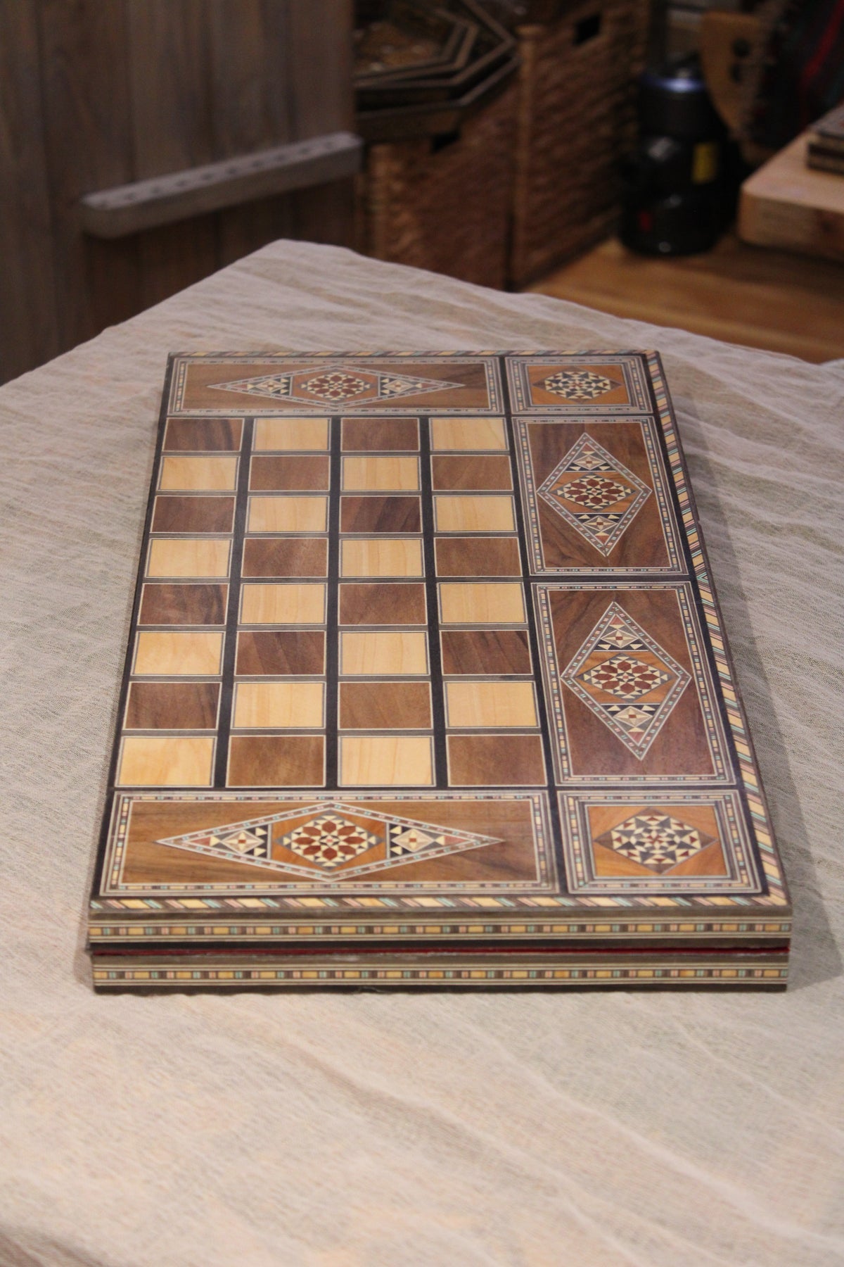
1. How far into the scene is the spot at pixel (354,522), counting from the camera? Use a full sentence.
Measured from the camera, the spot at pixel (354,522) is 98.3 centimetres away.
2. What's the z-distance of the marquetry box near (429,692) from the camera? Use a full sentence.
The range from the camera to the marquetry box near (429,692) is 87.9 centimetres.
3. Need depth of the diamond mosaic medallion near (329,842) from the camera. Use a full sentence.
The z-distance from the camera to the diamond mosaic medallion near (329,842) is 81.2 centimetres.
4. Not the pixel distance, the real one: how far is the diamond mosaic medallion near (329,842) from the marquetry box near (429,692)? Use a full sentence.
Going straight from the diamond mosaic medallion near (329,842) to the marquetry box near (429,692) covers 9.5 centimetres.
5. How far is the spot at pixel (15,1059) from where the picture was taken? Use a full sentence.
From the lens, the spot at pixel (15,1059) is about 78.6 centimetres away.
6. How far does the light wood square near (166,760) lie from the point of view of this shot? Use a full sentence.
In this image, the depth of the light wood square near (166,760) is roughly 84.4 centimetres.
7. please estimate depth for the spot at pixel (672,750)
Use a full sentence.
The photo places the spot at pixel (672,750) at a depth of 85.0 centimetres.
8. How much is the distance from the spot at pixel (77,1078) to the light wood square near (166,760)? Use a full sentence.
The light wood square near (166,760) lies at a distance from the spot at pixel (77,1078) of about 13.0 centimetres.
